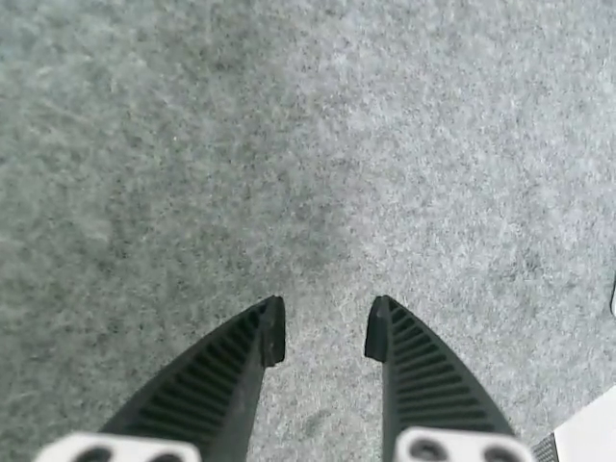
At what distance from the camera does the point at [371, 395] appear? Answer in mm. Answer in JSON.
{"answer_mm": 187}
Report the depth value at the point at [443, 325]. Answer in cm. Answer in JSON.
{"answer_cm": 20.6}
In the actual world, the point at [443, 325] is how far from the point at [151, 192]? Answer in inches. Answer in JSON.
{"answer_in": 5.6}
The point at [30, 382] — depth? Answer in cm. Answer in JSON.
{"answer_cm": 12.9}
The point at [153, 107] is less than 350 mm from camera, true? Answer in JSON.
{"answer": true}
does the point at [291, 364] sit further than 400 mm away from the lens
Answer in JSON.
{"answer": false}
